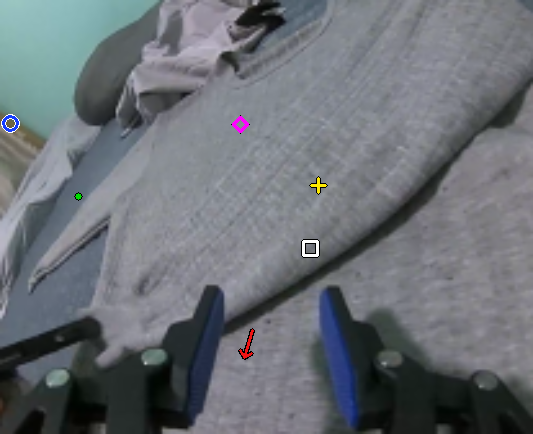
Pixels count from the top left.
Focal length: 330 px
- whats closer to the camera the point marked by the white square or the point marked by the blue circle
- The point marked by the white square is closer to the camera.
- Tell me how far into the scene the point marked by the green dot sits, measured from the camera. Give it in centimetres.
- Roughly 79.7 cm.
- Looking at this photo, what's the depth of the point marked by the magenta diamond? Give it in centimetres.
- Looks like 32.8 cm.
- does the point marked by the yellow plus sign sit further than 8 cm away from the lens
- Yes.
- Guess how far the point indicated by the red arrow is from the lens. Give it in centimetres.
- Somewhere near 17.0 cm.
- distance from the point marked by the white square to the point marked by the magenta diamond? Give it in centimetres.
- It comes to 19.2 cm.
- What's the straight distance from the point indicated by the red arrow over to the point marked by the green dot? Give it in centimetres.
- ~81.7 cm
